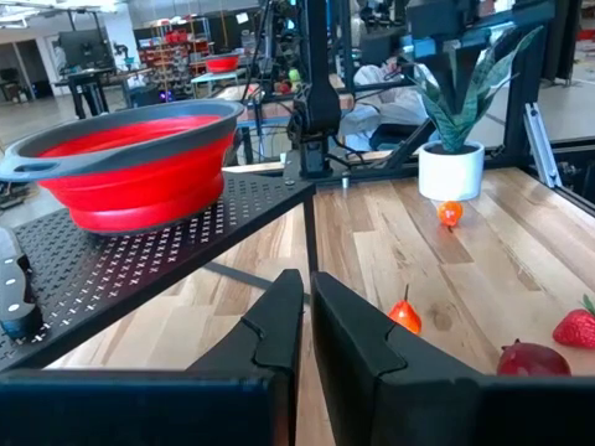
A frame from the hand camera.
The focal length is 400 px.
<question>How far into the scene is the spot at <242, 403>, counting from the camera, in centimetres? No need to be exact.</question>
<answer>Approximately 3 cm.</answer>
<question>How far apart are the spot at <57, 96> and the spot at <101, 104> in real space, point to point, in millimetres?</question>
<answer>Best guess: 801 mm.</answer>
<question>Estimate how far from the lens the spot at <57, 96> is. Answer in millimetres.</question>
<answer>4277 mm, roughly.</answer>
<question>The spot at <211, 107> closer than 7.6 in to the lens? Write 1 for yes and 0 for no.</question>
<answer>0</answer>
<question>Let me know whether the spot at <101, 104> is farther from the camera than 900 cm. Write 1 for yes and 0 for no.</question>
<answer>0</answer>
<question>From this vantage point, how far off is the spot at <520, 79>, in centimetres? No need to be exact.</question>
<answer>Maybe 71 cm.</answer>
